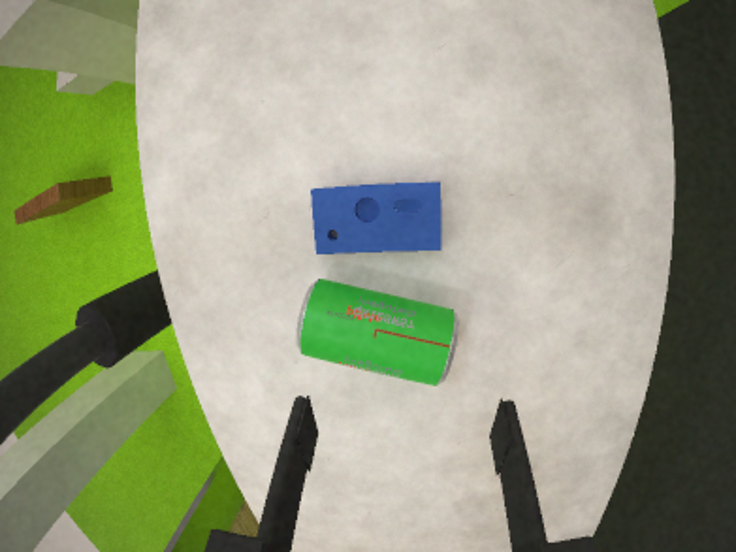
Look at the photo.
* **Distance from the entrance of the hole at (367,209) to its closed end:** 0.8cm
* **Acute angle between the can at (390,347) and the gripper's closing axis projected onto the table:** 12°
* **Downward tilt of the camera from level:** 72°
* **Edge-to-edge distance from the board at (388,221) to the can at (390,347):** 2.1cm
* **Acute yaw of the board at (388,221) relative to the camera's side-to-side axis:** 4°
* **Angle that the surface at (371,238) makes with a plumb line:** 90°
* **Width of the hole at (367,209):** 2.1cm
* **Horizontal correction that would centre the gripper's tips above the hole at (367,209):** 6.6cm
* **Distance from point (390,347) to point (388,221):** 10.0cm
